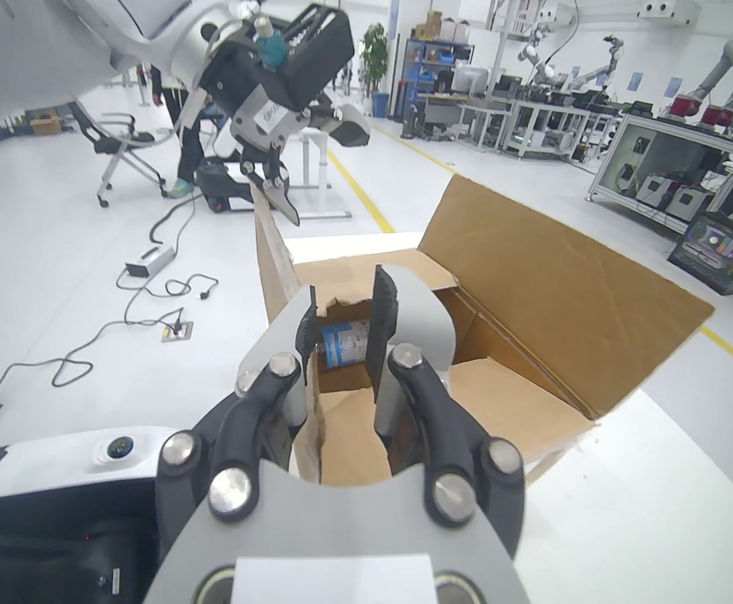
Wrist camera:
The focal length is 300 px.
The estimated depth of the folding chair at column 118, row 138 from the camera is 6.0 ft.
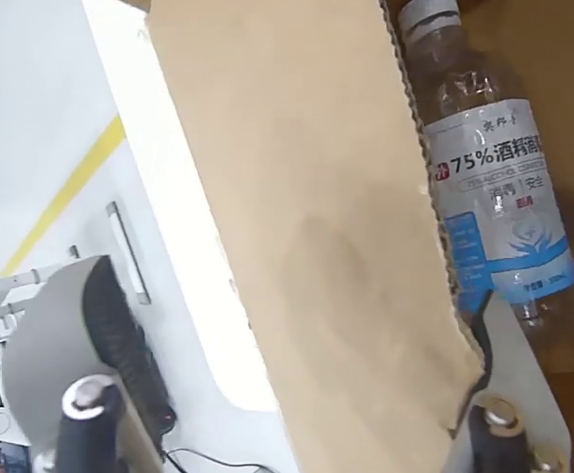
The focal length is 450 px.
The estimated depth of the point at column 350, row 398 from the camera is 0.5 ft.
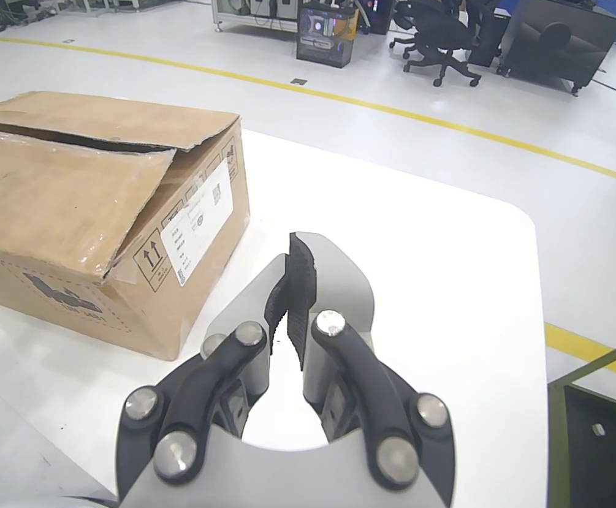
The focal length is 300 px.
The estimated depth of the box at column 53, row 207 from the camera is 0.7 ft.
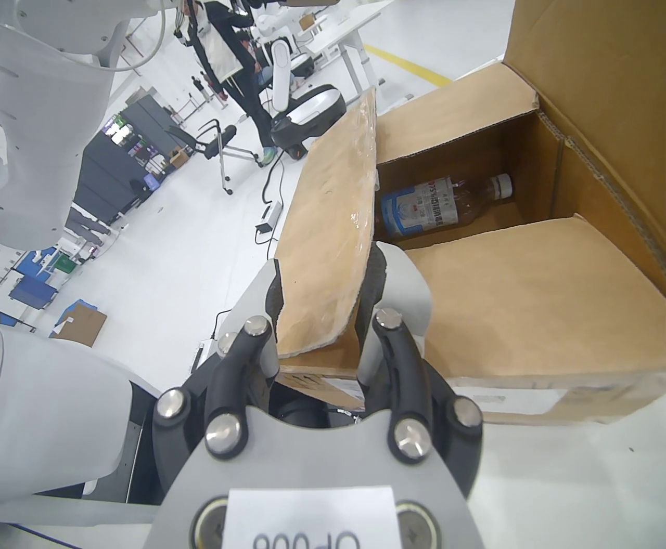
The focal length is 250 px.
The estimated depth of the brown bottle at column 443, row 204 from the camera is 1.0 ft.
